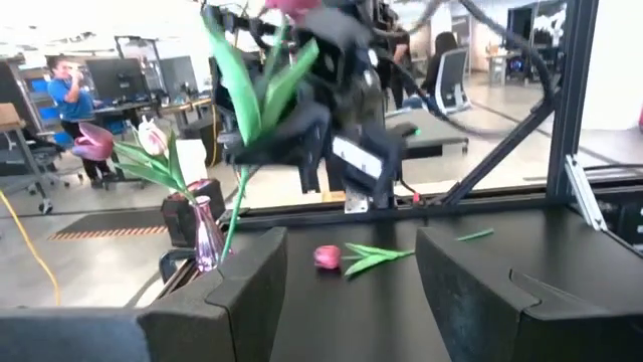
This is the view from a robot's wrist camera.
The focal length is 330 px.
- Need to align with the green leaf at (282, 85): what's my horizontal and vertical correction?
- 4.3 cm left and 4.1 cm up
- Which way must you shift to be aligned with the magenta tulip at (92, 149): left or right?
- Left
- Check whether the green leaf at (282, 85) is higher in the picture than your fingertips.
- Yes
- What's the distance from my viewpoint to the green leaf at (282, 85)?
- 25.0 cm
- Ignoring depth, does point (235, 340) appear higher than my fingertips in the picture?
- No
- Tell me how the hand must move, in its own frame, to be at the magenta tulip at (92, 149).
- 31.6 cm left, 4.6 cm down and 31.6 cm forward
